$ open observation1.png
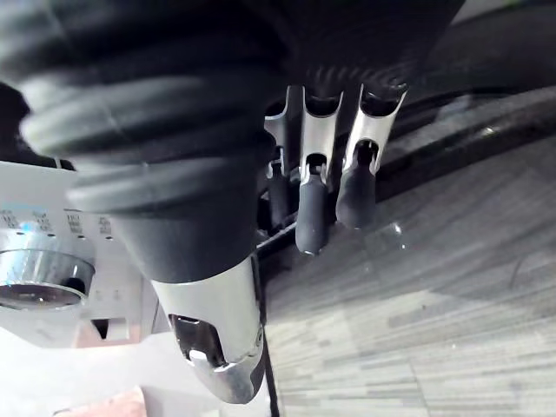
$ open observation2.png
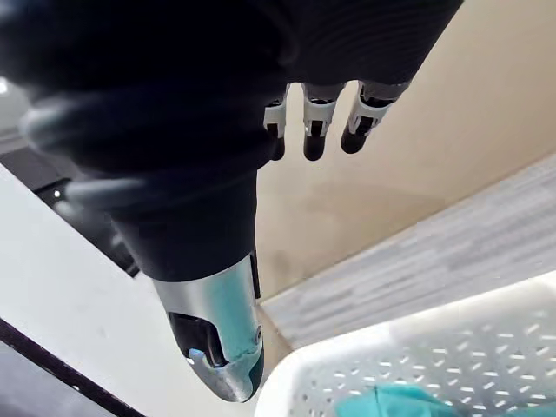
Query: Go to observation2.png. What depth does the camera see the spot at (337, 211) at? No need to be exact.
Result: 17 cm.
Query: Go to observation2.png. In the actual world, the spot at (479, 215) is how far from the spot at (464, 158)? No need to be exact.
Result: 5 cm.
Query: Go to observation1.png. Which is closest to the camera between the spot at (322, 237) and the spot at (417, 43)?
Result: The spot at (417, 43).
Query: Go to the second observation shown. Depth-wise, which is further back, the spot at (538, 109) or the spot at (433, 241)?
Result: The spot at (433, 241).
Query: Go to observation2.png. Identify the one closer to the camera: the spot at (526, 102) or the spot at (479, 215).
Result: The spot at (526, 102).
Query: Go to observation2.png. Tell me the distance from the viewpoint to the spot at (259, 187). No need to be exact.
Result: 18 cm.
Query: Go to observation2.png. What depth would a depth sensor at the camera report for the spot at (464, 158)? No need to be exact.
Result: 15 cm.
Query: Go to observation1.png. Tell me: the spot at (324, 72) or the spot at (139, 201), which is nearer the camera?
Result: The spot at (139, 201).
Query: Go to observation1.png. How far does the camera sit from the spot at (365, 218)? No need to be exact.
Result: 12 cm.
